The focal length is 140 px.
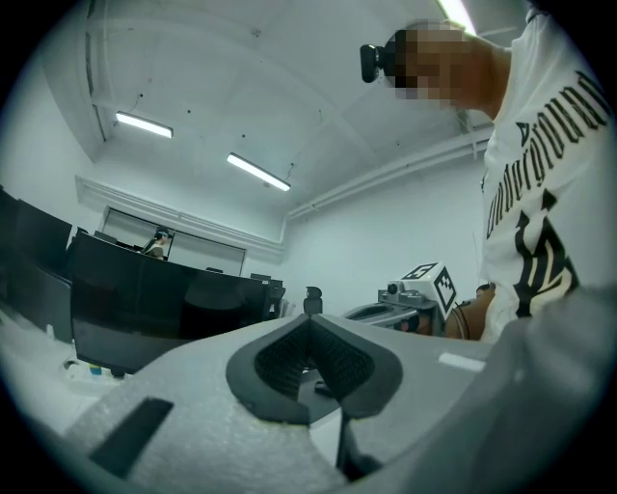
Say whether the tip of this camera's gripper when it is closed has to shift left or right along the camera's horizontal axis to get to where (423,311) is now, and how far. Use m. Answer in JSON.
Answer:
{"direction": "right", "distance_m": 0.143}

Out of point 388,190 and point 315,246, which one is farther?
point 315,246

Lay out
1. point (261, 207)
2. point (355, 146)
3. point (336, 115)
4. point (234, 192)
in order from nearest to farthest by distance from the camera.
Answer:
point (336, 115)
point (355, 146)
point (234, 192)
point (261, 207)

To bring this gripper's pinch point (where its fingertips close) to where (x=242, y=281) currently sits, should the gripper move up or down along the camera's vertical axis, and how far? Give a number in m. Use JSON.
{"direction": "down", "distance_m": 0.069}

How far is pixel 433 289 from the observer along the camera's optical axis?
0.502 feet

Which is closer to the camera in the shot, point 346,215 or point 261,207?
point 346,215

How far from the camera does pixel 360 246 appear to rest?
7.853 ft

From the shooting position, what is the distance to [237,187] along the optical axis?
339.9 cm

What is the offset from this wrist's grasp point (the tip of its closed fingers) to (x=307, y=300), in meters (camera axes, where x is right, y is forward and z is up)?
(-0.034, 1.634, -0.648)

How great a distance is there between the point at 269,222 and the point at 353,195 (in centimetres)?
234.7

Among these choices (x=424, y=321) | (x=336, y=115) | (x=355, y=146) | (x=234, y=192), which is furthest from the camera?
(x=234, y=192)

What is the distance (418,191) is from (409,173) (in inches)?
16.10

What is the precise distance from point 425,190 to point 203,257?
4503mm

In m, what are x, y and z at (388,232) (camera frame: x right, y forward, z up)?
(1.219, 2.061, 0.188)

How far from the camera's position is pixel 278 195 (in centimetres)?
372.0

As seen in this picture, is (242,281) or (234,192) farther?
(234,192)

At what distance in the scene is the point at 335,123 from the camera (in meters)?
1.737

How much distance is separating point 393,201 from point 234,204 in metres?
3.475

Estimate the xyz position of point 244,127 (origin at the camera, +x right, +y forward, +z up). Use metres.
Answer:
(-1.078, 1.926, 1.942)

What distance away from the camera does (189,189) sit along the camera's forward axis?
2.621m

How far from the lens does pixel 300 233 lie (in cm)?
381.0

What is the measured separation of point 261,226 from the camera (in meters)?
3.816

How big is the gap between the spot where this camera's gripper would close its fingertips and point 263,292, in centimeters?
43.9

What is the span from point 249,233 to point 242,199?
106.2 centimetres

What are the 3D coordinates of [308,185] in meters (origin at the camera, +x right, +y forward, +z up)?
(-0.027, 3.289, 1.381)

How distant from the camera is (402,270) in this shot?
1.774 metres

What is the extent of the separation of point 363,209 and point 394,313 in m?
2.610
